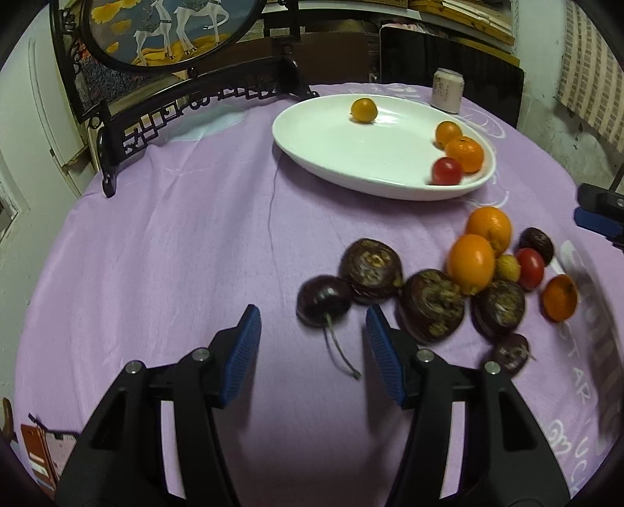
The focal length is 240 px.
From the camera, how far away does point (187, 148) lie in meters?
0.306

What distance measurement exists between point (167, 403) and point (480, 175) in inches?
12.43

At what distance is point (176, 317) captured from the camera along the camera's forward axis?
0.137m

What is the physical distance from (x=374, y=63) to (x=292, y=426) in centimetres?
122.8

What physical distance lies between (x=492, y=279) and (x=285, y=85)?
45.0 cm

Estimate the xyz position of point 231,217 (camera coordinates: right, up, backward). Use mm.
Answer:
(-68, 25, -193)

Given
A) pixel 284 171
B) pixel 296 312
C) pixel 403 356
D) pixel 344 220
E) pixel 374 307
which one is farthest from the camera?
pixel 284 171

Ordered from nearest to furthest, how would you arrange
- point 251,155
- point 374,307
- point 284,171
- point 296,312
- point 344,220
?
point 374,307, point 296,312, point 344,220, point 284,171, point 251,155

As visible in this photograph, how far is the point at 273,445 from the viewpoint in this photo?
0.089 meters

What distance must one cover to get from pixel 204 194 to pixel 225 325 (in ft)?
0.465

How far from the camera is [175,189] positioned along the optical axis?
0.230 metres

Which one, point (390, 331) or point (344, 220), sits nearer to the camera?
point (390, 331)

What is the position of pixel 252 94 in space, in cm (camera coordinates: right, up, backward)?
(-10.9, 28.2, -36.8)

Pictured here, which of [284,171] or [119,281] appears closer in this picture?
[119,281]

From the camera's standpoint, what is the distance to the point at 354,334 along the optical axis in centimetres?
12.9

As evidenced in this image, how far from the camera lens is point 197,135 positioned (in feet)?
1.101

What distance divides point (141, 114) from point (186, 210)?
244 mm

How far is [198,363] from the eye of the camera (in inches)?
2.72

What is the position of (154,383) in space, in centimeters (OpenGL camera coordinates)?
(-5.5, -4.8, -6.0)

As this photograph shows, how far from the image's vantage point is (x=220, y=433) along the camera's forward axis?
9.2 centimetres

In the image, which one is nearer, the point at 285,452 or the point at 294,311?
the point at 285,452

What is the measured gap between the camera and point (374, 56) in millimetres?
808

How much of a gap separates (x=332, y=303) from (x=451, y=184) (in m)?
0.150
